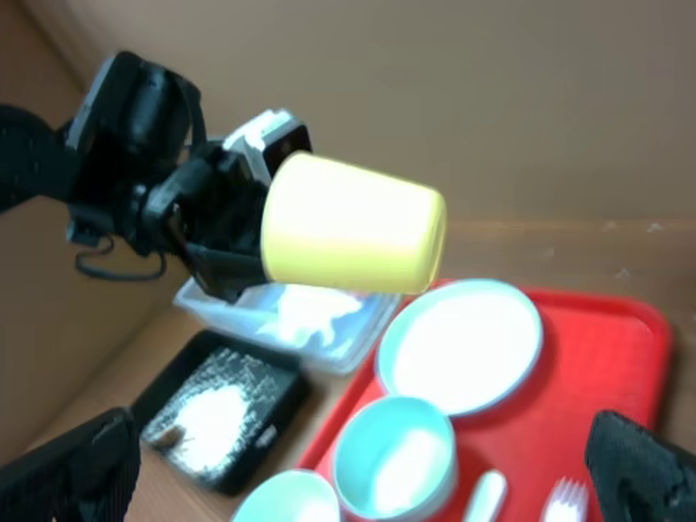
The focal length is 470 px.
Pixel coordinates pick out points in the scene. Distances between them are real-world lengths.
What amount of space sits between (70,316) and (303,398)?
1.809 ft

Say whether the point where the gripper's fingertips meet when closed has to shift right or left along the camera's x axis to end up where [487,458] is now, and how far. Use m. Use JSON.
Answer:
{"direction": "right", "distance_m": 0.125}

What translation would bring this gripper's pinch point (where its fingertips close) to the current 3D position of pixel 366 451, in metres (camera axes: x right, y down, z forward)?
(0.016, 0.156, 0.373)

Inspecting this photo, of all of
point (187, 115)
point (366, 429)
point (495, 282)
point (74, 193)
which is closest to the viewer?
point (74, 193)

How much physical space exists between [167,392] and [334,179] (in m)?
0.605

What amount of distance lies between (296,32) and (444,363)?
1.568 feet

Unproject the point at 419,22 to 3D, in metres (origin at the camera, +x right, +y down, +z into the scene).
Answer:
(0.083, -0.273, 0.533)

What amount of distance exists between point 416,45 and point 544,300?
33.3 cm

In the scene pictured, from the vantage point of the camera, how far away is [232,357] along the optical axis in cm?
73.1

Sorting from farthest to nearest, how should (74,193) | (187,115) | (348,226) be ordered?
(187,115) > (74,193) > (348,226)

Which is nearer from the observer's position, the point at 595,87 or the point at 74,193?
the point at 74,193

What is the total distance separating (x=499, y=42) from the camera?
0.498 m

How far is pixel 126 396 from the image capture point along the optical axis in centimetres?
79.7

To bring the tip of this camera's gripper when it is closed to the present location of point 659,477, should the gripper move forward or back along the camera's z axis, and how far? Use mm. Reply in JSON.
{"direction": "back", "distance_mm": 24}

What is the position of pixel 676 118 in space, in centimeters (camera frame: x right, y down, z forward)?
(32.6, -14.2, 45.1)

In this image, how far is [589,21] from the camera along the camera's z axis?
435 mm

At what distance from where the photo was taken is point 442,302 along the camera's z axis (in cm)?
59.0

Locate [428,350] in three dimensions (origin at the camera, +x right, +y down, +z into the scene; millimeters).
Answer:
(95, 105, 551)

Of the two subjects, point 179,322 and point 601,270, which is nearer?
point 601,270

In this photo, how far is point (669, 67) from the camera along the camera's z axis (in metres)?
0.424

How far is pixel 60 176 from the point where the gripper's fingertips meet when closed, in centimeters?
28.3

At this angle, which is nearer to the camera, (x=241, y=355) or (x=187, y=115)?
(x=187, y=115)

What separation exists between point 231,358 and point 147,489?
0.662 feet

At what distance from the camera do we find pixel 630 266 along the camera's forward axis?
506mm

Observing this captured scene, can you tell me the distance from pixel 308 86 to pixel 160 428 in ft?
1.781

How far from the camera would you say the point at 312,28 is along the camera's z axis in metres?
0.623

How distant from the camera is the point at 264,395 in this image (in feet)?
2.078
